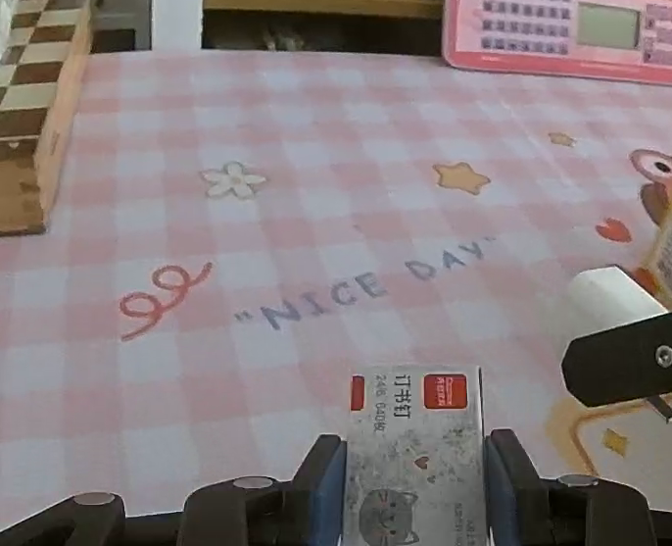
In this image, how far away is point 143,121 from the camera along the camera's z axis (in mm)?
466

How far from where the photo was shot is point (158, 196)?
15.86 inches

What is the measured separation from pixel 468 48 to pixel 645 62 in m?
0.18

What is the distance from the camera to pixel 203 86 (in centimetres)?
51.0

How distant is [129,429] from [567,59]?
19.33 inches

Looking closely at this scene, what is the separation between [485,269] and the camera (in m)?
0.39

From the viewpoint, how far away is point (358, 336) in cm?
33.7

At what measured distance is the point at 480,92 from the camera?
1.816 ft

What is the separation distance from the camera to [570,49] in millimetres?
595

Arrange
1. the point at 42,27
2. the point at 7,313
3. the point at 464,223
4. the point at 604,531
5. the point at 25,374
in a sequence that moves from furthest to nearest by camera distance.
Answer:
the point at 42,27 → the point at 464,223 → the point at 7,313 → the point at 25,374 → the point at 604,531

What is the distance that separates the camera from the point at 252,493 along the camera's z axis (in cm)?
10.2

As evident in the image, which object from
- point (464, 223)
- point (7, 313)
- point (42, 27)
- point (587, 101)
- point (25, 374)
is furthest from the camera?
point (587, 101)

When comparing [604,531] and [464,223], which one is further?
[464,223]

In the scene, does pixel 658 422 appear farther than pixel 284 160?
No

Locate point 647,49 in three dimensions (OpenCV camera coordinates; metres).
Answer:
(0.284, -0.209, 0.612)

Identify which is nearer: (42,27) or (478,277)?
(478,277)

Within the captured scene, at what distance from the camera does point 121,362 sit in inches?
12.20

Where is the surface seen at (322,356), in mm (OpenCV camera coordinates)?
(-6, 37, 326)

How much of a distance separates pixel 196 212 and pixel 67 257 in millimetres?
77

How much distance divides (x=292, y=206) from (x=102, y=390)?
160mm

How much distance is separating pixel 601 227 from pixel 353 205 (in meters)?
0.15

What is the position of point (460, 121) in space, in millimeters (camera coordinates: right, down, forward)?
(88, -109, 512)

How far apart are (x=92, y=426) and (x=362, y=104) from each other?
0.32m
